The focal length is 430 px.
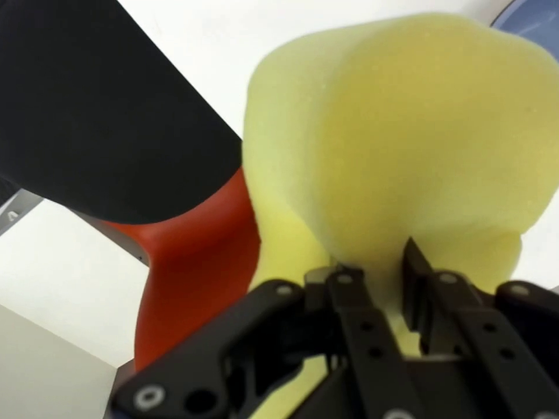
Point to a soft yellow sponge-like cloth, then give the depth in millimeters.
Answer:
[428, 116], 128 millimeters

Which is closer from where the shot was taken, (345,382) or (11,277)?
(345,382)

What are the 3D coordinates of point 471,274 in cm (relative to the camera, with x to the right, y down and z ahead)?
(7.2, 2.5, 15.8)

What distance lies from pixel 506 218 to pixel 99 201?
78.0cm

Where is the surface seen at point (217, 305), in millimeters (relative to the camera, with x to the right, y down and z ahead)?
(-98, 154, 683)

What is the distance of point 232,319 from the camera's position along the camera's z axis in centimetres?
10.6

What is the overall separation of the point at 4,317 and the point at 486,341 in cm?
109.3

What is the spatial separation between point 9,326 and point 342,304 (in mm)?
1054

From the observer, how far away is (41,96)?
0.690 meters

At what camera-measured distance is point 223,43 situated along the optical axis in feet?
1.181

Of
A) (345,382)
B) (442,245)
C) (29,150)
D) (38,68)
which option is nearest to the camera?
(345,382)

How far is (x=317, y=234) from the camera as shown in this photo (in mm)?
141

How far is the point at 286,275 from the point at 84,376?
3.423 ft

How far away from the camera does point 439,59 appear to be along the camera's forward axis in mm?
123

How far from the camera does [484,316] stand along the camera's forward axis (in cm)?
9.9

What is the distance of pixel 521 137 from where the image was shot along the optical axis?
0.138 metres

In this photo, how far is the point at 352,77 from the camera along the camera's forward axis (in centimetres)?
11.9

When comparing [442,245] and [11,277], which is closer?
[442,245]
